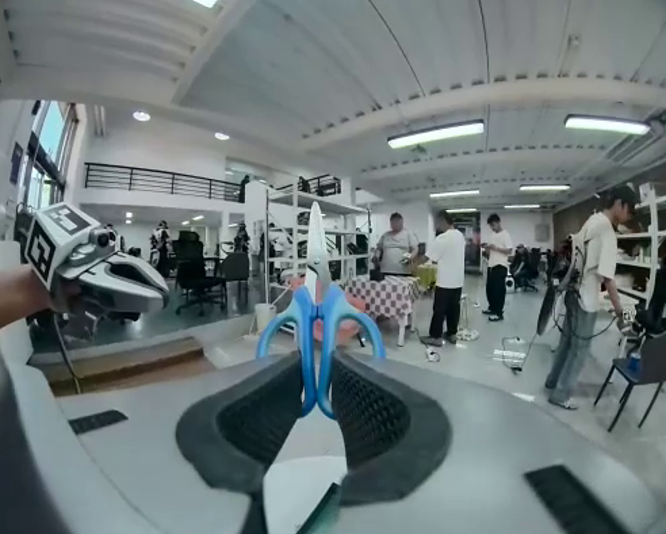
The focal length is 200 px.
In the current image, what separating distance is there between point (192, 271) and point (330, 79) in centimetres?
357.2

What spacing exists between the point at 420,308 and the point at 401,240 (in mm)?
1962

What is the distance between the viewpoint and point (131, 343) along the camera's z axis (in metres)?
1.711

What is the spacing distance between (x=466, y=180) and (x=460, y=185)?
16.59 inches

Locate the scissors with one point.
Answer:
(317, 306)

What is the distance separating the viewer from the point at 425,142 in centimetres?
363.8

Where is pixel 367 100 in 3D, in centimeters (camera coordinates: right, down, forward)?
(54.0, -235.3, 243.2)

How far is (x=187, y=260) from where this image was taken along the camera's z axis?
2949mm

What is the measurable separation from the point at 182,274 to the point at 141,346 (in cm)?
138.5

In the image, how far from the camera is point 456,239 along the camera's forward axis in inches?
101.34

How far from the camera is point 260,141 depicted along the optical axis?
3.169m

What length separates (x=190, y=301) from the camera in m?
3.120

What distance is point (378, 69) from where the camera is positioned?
1823 mm

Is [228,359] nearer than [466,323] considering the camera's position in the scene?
Yes

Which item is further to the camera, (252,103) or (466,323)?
(466,323)

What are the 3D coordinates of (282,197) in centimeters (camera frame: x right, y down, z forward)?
(-78.7, -109.1, 304.4)

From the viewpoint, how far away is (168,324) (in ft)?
7.643
